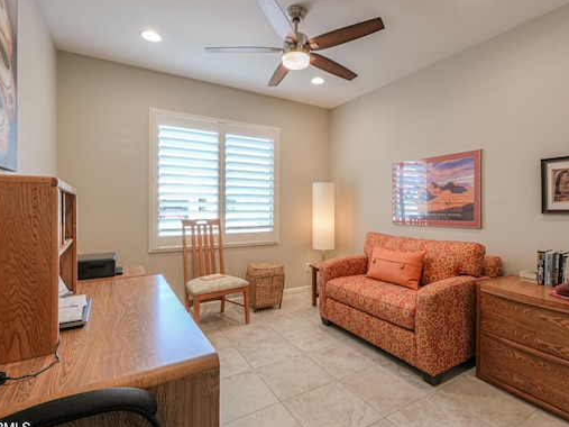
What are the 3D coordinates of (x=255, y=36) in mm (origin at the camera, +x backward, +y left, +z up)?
(-2719, 248, 1588)

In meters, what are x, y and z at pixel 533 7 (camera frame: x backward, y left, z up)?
(-2.09, -1.87, 1.55)

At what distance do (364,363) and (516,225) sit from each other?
5.69ft

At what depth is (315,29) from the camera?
8.37 feet

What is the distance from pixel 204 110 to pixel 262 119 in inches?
29.7

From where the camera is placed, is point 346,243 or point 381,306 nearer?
point 381,306

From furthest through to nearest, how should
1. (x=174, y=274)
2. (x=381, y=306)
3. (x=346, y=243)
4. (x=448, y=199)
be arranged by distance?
(x=346, y=243), (x=174, y=274), (x=448, y=199), (x=381, y=306)

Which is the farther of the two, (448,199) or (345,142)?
(345,142)

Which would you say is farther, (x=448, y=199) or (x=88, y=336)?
(x=448, y=199)

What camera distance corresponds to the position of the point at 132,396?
2.77 ft

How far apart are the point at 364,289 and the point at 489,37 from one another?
252 centimetres

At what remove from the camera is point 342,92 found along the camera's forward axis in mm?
3957

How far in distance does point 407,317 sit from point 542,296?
0.88 meters

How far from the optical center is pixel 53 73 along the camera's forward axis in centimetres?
294

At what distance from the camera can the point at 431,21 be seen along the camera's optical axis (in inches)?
92.3

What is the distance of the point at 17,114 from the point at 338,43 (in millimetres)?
2028

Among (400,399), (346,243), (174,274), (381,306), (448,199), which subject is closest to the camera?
(400,399)

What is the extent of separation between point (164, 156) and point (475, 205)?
10.9 feet

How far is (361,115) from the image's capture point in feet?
13.3

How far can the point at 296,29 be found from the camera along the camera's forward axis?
7.69 feet

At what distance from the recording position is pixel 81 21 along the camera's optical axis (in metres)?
2.63

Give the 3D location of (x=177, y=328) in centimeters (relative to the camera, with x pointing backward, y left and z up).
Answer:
(-129, 43, -47)

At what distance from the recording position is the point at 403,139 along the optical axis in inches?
134
